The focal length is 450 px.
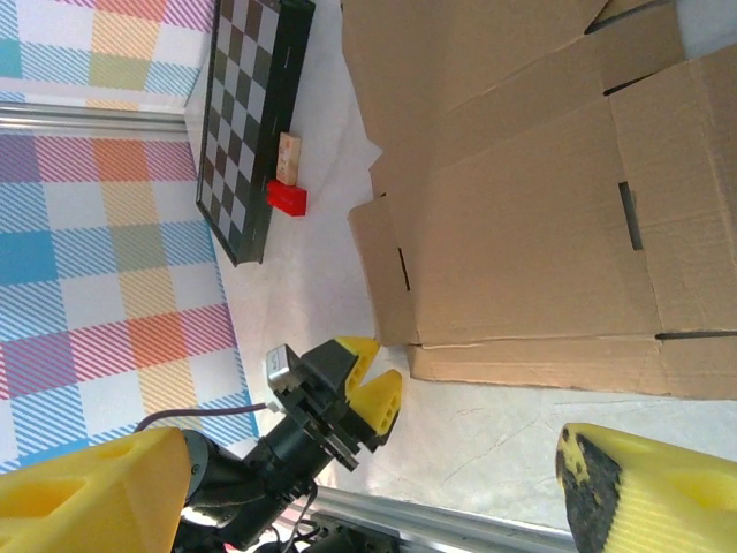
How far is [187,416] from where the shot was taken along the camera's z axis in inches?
31.38

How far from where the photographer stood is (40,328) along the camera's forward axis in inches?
28.17

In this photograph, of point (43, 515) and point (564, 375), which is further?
point (564, 375)

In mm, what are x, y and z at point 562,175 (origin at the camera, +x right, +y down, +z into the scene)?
(131, -67, 295)

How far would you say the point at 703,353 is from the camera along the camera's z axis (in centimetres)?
24.5

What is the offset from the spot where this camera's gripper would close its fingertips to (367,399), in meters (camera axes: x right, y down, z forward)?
(0.003, 0.082, 0.343)

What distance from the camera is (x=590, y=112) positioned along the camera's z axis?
0.28 m

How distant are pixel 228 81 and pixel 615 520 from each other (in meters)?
0.64

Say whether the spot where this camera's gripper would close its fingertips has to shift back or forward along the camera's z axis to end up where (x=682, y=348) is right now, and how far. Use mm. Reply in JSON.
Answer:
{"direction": "forward", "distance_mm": 160}

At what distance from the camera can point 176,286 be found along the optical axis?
33.43 inches

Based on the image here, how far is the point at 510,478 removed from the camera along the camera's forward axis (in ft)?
1.19

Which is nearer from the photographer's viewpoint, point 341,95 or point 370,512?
point 341,95

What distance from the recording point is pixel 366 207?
18.27 inches

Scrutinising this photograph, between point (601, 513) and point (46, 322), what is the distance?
84.9 cm

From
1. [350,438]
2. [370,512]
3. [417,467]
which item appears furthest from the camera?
[370,512]

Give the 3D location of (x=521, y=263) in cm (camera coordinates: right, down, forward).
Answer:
(11.5, -1.1, 32.9)

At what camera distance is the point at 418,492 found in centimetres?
46.0

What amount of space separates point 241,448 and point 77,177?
57.3 centimetres

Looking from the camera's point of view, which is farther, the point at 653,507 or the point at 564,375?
the point at 564,375

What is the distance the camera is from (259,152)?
559 mm

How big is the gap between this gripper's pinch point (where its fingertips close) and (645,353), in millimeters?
243

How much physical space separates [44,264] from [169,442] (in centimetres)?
81.9

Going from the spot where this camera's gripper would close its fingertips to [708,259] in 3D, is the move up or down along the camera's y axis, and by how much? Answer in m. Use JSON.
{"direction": "up", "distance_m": 0.045}

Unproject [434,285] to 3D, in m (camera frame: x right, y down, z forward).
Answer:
(0.063, 0.006, 0.403)

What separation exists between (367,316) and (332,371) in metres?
0.12

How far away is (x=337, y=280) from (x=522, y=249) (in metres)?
0.25

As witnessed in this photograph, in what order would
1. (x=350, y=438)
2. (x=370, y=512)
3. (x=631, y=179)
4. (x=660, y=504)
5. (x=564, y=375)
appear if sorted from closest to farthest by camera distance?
(x=660, y=504)
(x=631, y=179)
(x=564, y=375)
(x=350, y=438)
(x=370, y=512)
